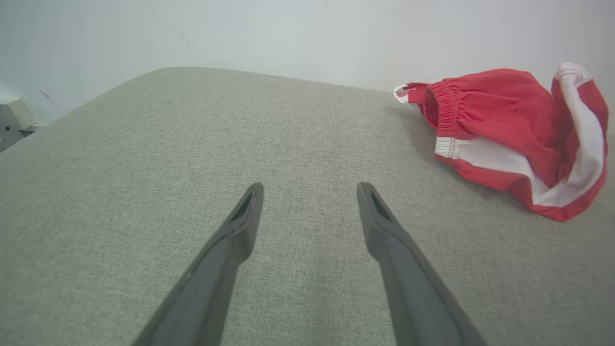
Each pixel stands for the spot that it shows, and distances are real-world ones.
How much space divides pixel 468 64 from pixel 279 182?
584mm

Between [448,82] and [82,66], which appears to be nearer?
[448,82]

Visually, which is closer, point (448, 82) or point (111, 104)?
point (448, 82)

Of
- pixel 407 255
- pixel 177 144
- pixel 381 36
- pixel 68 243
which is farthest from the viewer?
pixel 381 36

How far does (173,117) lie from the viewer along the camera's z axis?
0.265m

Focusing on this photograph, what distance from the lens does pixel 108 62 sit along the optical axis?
0.564m

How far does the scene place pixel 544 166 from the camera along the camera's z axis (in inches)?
7.83

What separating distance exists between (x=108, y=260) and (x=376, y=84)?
59.4 cm

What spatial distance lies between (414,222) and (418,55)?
49.8cm

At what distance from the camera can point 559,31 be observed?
469mm

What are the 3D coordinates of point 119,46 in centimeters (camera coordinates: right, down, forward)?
(-45.5, -33.4, 54.0)

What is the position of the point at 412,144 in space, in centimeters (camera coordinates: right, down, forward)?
(11.9, -4.5, 26.4)

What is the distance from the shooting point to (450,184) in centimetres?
22.2

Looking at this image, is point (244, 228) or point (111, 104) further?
point (111, 104)

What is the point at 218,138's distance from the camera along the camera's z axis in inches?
9.45

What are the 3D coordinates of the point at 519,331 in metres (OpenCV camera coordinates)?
(0.135, 0.094, 0.140)

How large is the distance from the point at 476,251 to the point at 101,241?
0.276 m

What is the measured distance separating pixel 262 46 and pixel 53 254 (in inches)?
20.94

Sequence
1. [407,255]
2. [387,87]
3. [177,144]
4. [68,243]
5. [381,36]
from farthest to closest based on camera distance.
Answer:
[387,87], [381,36], [177,144], [68,243], [407,255]

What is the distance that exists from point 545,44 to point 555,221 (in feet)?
1.792

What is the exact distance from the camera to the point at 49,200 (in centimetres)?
17.4

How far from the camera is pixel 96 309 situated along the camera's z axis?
0.442 feet

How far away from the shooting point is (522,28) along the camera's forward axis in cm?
47.5
